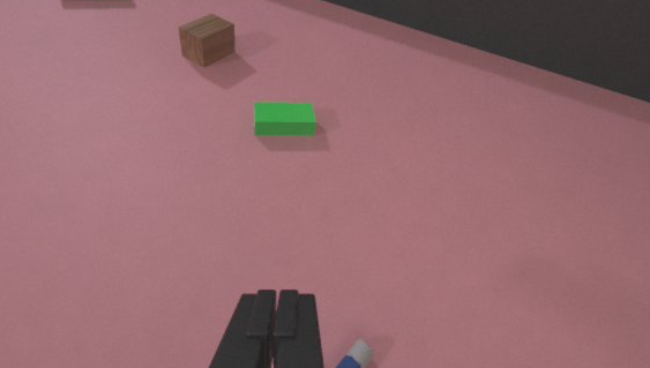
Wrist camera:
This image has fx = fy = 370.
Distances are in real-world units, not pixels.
Q: I want to know how far the spot at (395, 234) is from the spot at (275, 105).
A: 133 mm
Q: Less than 400 mm from the camera: is that where the block at pixel (284, 119) is? Return a boolean.
A: True
Q: The spot at (533, 366) from the block at pixel (284, 119), distance?
A: 211 mm
Q: camera distance: the spot at (533, 366) less than the spot at (275, 105)? Return a boolean.
A: True
Q: Kindly provide the distance between the spot at (398, 339) and the spot at (345, 207).
A: 85 mm
Q: Camera distance of the spot at (395, 234)?
A: 239 mm
Q: In terms of distance to the camera, which is greater: the spot at (97, 218) or the spot at (637, 248)?
A: The spot at (637, 248)
